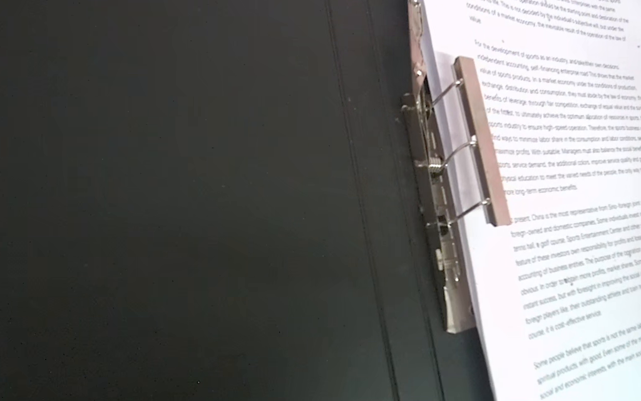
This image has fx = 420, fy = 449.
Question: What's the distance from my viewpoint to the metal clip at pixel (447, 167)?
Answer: The metal clip at pixel (447, 167) sits about 170 millimetres away.

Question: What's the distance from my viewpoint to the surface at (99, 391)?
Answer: The surface at (99, 391) sits about 127 millimetres away.

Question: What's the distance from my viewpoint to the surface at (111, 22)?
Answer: The surface at (111, 22) sits about 154 millimetres away.

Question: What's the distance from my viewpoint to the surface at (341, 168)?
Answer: The surface at (341, 168) sits about 168 millimetres away.

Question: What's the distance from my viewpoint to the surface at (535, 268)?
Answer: The surface at (535, 268) sits about 188 millimetres away.

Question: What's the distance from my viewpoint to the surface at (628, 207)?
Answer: The surface at (628, 207) sits about 222 millimetres away.

